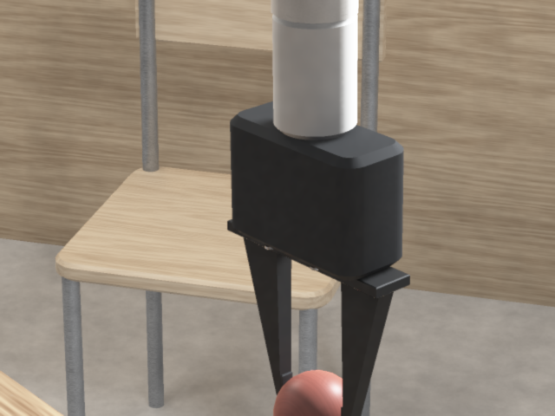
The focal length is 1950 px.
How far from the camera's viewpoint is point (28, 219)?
163.39 inches

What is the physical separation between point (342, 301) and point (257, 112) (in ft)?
0.340

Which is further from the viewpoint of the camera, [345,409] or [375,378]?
[375,378]

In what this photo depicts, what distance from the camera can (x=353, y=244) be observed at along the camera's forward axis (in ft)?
3.054

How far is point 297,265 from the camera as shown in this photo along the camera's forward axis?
2986 mm

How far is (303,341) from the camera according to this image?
9.624ft

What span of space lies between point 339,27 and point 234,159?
98mm

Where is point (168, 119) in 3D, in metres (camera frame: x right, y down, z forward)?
(-0.221, -0.181, 3.967)

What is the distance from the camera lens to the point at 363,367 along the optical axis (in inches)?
38.25

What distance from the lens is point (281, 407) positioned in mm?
1005

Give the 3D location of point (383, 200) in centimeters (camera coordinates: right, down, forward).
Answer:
(5.1, -0.4, 93.4)

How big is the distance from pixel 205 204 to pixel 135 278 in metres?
0.283

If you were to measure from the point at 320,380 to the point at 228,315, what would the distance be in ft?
9.368

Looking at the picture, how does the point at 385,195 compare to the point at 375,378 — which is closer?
the point at 385,195

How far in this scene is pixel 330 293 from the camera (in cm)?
292.5

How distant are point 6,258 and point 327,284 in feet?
4.372

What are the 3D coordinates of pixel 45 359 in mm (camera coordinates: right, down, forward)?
(-437, 285, 3682)

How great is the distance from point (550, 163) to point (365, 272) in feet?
9.455

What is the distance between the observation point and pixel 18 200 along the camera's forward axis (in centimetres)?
413.8

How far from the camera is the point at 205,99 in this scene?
3.926 m
